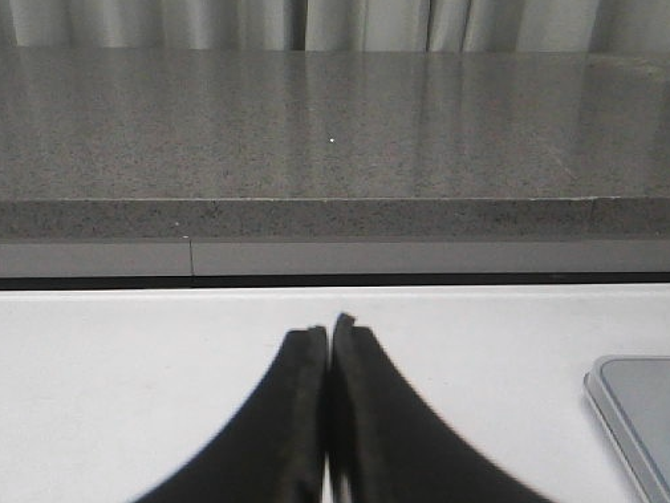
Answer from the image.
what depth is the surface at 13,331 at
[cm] about 56.1 centimeters
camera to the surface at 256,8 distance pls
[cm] about 111.0 centimeters
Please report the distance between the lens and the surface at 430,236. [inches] about 24.0 inches
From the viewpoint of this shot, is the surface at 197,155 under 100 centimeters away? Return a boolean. true
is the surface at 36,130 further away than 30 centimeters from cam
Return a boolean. true
